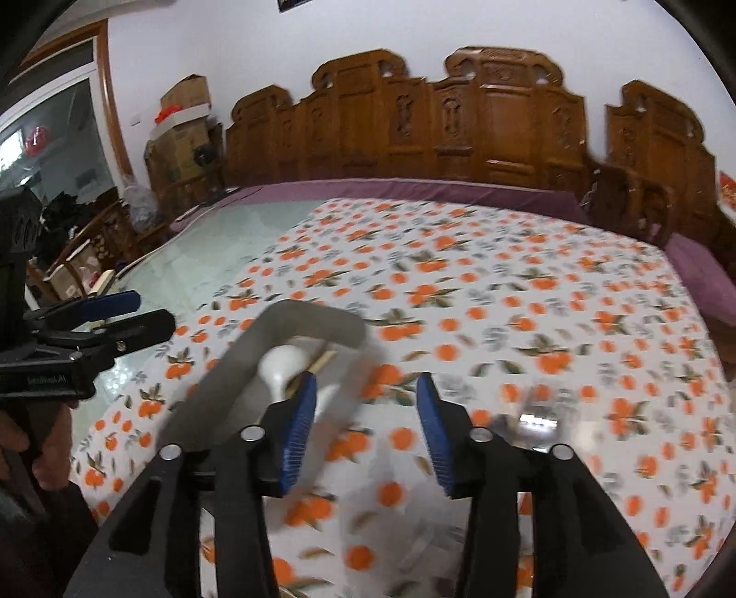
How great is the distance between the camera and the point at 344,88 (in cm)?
108.7

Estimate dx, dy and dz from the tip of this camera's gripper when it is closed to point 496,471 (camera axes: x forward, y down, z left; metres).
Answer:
(-0.066, 0.008, -0.035)

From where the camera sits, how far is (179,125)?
127.5cm

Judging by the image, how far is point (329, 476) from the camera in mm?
197

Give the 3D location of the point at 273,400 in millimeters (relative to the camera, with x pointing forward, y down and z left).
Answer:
(244, 83, 86)

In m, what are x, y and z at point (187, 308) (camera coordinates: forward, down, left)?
(0.426, -0.004, 0.313)

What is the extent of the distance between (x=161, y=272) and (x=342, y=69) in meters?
1.256

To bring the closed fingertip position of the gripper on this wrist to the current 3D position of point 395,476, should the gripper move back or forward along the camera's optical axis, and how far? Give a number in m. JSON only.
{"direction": "forward", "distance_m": 0.062}

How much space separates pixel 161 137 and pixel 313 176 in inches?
48.39

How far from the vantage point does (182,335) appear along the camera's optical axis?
1.179 ft

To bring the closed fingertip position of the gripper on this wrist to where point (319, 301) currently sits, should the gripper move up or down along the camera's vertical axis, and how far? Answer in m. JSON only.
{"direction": "up", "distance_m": 0.048}

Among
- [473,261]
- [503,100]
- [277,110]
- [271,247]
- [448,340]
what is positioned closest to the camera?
[448,340]

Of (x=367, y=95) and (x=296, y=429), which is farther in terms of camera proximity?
(x=367, y=95)

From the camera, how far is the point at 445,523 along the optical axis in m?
0.155

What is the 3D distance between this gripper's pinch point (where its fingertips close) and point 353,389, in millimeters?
107

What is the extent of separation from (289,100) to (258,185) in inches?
22.90

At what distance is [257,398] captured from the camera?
10.33 inches

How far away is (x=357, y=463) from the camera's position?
20.4 cm

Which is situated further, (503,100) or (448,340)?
(503,100)

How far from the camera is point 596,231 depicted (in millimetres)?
434

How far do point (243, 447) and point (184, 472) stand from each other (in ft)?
0.071

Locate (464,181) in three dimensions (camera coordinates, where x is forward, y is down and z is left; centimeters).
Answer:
(105.4, -54.3, -41.1)

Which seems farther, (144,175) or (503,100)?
(144,175)

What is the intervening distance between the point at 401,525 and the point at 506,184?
3.957 feet

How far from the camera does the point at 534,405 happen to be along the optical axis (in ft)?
0.697

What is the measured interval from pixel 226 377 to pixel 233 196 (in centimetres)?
160.0

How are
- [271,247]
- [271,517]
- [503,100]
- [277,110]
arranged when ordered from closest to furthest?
[271,517], [271,247], [503,100], [277,110]
